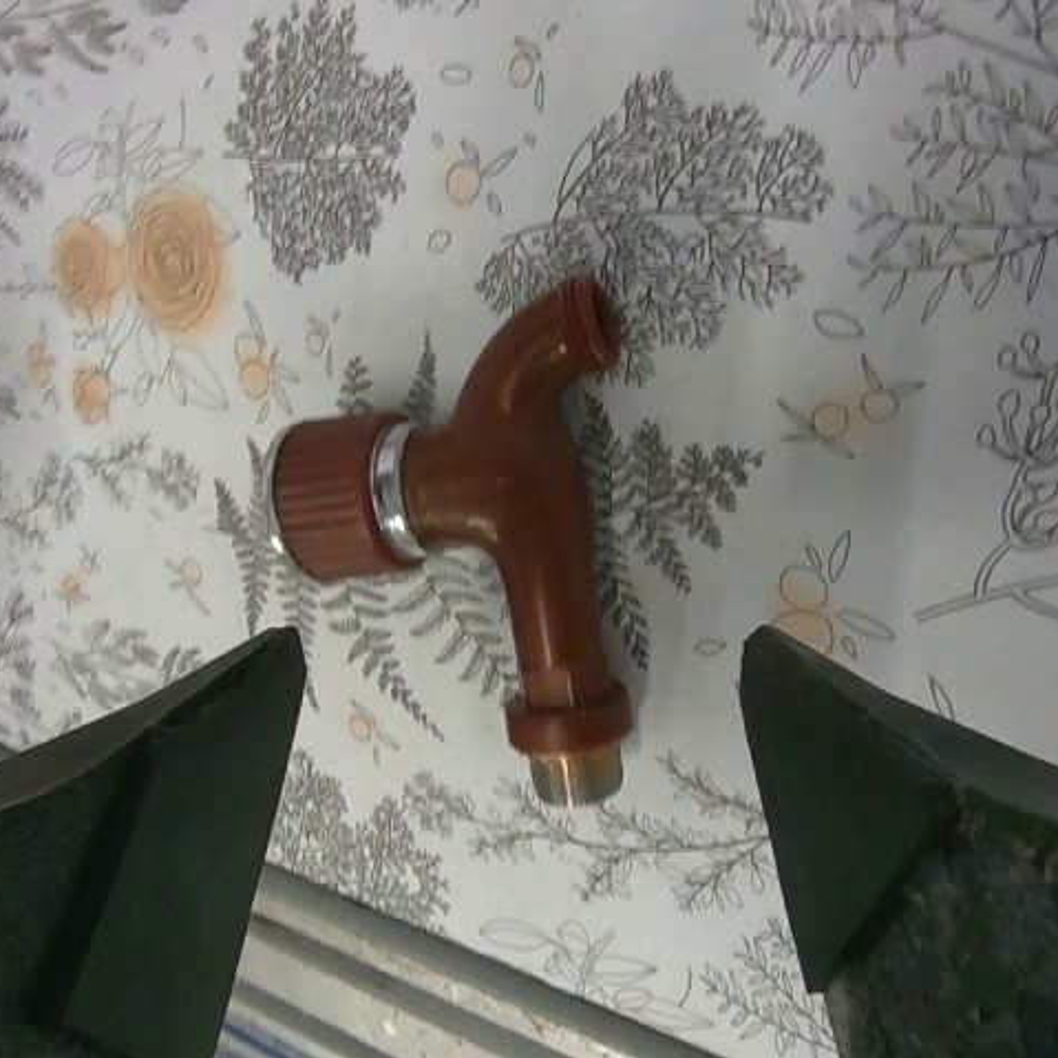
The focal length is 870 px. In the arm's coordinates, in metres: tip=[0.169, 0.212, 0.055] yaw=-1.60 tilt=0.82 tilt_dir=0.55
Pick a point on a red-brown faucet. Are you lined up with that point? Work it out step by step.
Red-brown faucet: at (374, 491)
Spot straight below the gripper: (633, 584)
Offset right in the image ≈ -0.044 m
Offset up in the image ≈ 0.022 m
Image right, in the arm's axes = (cos(yaw), sin(yaw)) = (cos(-1.60), sin(-1.60)) = (-0.029, -1.000)
Image up, in the arm's axes = (-sin(yaw), cos(yaw)) = (1.000, -0.029)
Move = offset right × image right + offset up × image up = -0.044 × (-0.029, -1.000) + 0.022 × (1.000, -0.029) = (0.023, 0.043) m
New position = tip + move = (0.169, 0.212) + (0.023, 0.043) = (0.192, 0.255) m
Length of the move = √(0.023² + 0.043²) = 0.049 m
Lined up (within 0.02 m)? 0.049 ≥ 0.02, so no
